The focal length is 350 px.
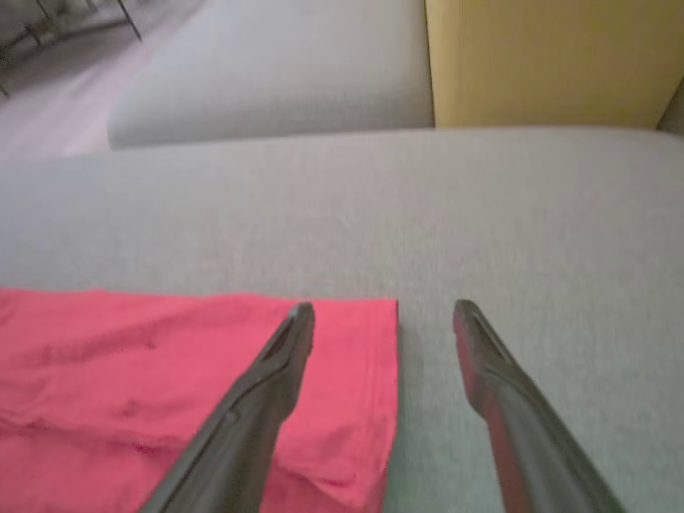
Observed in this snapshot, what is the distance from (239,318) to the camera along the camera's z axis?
0.809ft

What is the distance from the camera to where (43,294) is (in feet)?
0.973

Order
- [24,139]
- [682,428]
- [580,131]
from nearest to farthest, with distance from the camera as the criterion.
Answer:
1. [682,428]
2. [580,131]
3. [24,139]

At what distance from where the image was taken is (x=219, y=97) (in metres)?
0.588

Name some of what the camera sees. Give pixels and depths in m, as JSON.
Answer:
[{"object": "garment", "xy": [137, 355], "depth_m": 0.232}]

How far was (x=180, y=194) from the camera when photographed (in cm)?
37.0

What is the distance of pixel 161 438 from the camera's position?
0.193 m

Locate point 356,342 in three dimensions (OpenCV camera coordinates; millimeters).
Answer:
(9, 51, 206)

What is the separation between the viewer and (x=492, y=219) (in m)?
0.275

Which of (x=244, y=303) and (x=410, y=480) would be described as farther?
(x=244, y=303)

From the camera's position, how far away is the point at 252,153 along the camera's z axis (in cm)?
41.0

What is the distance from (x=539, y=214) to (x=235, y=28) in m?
0.695

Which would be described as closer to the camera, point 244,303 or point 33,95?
point 244,303

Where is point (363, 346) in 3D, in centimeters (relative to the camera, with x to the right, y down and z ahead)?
(1.2, 5.3, 20.3)

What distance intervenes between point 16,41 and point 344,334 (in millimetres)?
3237

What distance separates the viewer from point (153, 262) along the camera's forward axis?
30.7cm

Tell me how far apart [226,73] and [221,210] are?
380 mm

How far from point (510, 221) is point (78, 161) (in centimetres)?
51.6
